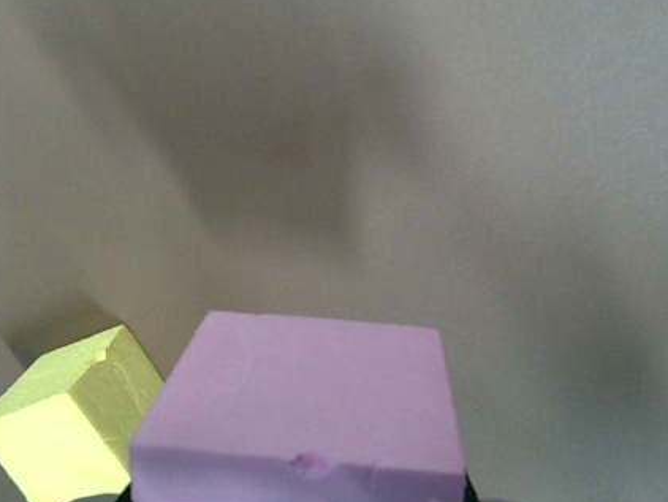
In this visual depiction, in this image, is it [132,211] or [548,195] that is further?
[132,211]

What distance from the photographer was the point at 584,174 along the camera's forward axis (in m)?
0.234

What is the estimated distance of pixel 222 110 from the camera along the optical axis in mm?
255

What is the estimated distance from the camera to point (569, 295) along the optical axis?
25.7cm

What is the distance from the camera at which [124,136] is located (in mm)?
270

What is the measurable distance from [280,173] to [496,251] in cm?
9.6

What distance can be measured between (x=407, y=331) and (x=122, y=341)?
0.645 ft

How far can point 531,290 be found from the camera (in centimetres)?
25.9

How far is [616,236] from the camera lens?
242 mm

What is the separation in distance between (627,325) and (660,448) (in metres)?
0.070

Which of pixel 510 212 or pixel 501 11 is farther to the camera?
pixel 510 212

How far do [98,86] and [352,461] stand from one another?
0.704ft

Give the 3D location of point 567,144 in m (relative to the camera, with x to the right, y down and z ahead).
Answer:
(0.089, -0.040, 0.231)

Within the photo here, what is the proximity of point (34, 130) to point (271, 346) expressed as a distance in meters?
0.194

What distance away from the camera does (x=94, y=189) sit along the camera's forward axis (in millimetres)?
285

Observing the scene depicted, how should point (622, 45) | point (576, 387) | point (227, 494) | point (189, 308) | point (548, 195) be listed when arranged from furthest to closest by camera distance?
point (189, 308)
point (576, 387)
point (548, 195)
point (622, 45)
point (227, 494)

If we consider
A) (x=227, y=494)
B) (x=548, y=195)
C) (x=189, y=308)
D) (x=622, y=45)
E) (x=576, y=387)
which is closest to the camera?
(x=227, y=494)

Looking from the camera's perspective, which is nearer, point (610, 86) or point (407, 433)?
point (407, 433)

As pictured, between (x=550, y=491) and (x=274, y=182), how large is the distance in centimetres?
20.5

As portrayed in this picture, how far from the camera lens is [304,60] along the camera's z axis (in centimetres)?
23.9

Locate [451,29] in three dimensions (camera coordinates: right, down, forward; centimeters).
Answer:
(4.3, -8.1, 22.3)

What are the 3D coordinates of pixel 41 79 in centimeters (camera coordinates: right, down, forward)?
(-12.7, -7.4, 26.8)

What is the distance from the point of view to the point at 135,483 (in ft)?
0.373
